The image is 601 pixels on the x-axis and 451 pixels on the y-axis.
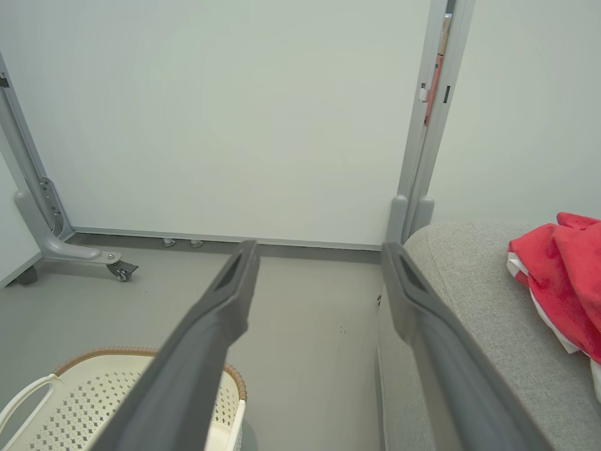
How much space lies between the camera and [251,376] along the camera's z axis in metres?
0.606

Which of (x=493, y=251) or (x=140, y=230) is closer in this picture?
(x=493, y=251)

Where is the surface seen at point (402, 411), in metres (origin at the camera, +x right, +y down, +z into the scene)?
(0.115, 0.212, 0.342)

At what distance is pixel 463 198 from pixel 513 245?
0.493 meters

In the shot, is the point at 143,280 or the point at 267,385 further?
the point at 143,280

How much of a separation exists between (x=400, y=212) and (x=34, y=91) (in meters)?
0.943

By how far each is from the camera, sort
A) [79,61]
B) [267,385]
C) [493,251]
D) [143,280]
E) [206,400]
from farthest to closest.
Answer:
1. [143,280]
2. [79,61]
3. [267,385]
4. [493,251]
5. [206,400]

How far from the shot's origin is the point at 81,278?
0.850m

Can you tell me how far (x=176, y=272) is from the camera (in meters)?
0.876

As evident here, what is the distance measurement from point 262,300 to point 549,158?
767mm

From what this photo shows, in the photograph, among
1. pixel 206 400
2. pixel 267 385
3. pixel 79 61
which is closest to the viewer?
pixel 206 400

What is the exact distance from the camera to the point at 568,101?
2.051 feet

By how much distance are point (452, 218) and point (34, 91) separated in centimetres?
108.5

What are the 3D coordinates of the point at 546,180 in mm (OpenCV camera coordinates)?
(598, -109, 715)

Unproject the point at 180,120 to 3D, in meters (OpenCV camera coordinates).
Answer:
(-0.286, -0.250, 0.734)

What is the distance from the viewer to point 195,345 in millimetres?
70

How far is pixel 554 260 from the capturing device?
0.272 metres

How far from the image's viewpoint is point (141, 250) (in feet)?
3.172

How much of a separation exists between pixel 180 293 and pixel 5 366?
36.9cm

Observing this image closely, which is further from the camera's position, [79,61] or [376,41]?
[79,61]

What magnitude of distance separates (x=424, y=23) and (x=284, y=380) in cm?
75.6

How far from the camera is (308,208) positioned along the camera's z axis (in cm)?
82.0

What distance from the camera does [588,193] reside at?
0.718 m
